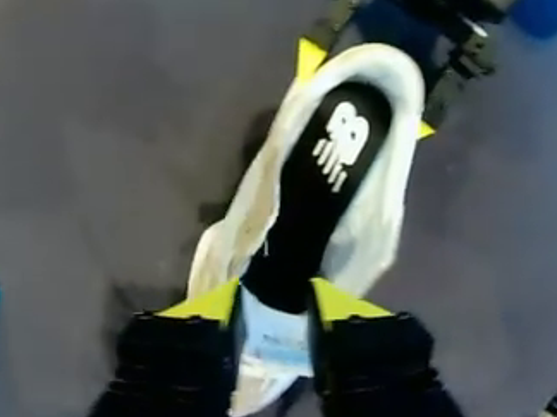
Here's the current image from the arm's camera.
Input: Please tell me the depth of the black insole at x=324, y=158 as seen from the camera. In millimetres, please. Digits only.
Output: 257
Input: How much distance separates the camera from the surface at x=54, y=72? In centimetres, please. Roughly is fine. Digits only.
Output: 28
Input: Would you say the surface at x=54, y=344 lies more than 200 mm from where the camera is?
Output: yes
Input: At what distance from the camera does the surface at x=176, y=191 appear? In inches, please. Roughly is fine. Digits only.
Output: 11
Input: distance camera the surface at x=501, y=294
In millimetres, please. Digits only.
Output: 310
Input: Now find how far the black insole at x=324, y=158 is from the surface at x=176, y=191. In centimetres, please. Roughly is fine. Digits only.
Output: 12
